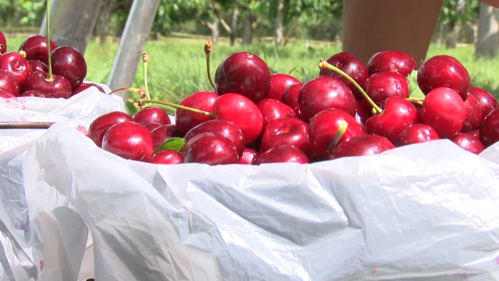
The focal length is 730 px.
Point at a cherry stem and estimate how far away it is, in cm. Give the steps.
Position in the image: (173, 105)
Opposite edges: (138, 100), (214, 114)
Apparent size = √((214 − 138)² + (114 − 100)²) = 77 px
True size ≈ 3.9 cm
Depth = focal length × true size ÷ apparent size = 730 × 3.9 ÷ 77 = 37.0 cm
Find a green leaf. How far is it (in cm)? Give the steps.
Position in the image: (171, 145)
Opposite edges: (152, 153), (184, 141)
Apparent size = √((184 − 152)² + (153 − 141)²) = 34 px
True size ≈ 1.5 cm
Depth = focal length × true size ÷ apparent size = 730 × 1.5 ÷ 34 = 32.2 cm
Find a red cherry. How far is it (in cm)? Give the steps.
Position in the image: (443, 111)
Opposite edges: (434, 89), (453, 136)
Apparent size = √((453 − 434)² + (136 − 89)²) = 51 px
True size ≈ 2.3 cm
Depth = focal length × true size ÷ apparent size = 730 × 2.3 ÷ 51 = 32.9 cm
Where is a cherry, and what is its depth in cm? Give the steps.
Position in the image: (361, 146)
Opposite edges: (331, 151), (390, 142)
Apparent size = √((390 − 331)² + (151 − 142)²) = 60 px
True size ≈ 2.5 cm
Depth = focal length × true size ÷ apparent size = 730 × 2.5 ÷ 60 = 30.4 cm
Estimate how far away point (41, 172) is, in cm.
32.2
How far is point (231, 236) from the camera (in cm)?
28.2
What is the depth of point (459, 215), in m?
0.28
